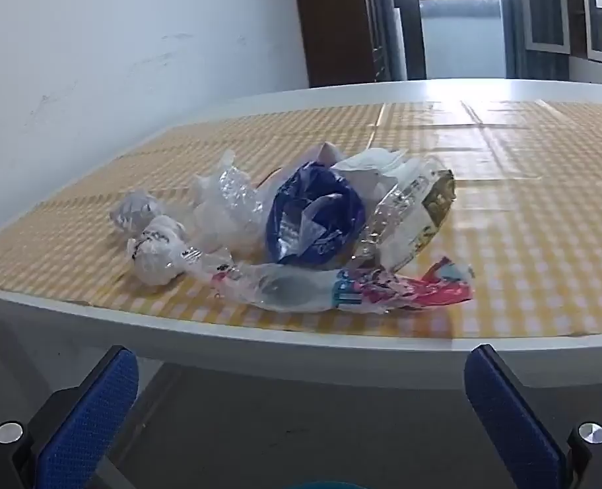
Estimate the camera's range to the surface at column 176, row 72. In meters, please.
Estimated at 1.231 m.

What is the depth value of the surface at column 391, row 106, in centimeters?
Approximately 86.8 cm.

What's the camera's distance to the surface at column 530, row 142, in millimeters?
Roughly 546 mm.

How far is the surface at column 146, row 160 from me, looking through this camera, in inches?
I'd estimate 30.6 in.

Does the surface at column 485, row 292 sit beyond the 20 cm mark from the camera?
yes

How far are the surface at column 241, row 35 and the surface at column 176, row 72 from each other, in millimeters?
About 573 mm, straight-line.

